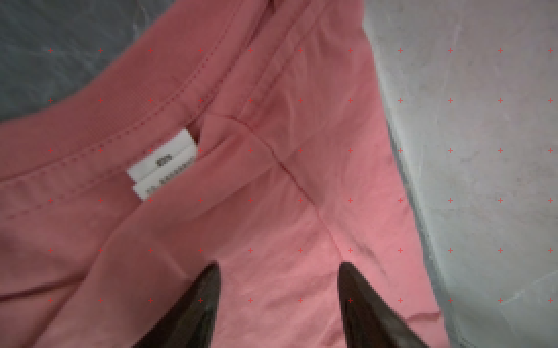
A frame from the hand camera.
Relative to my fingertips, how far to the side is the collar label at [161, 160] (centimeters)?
4.6 cm left

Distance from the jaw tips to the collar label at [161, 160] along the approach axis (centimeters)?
~0.9 cm

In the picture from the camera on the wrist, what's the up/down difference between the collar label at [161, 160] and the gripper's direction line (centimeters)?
5.5 cm up

